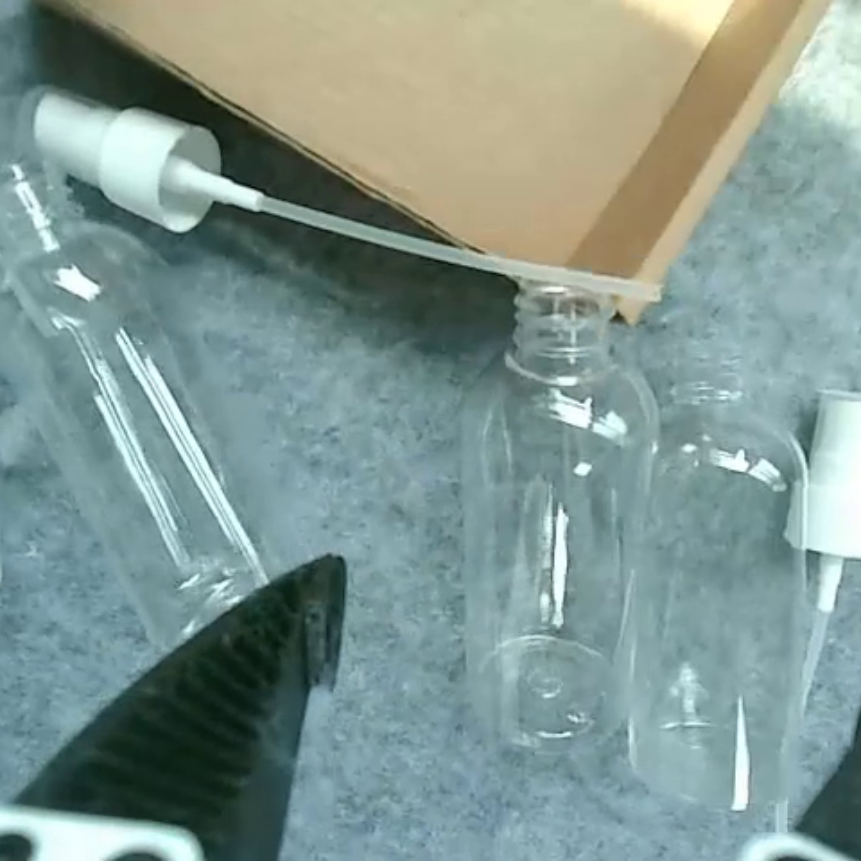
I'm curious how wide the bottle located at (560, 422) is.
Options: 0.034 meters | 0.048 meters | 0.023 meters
0.048 meters
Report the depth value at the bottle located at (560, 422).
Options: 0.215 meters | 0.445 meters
0.215 meters
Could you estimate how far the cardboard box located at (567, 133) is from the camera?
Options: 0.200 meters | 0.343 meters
0.200 meters
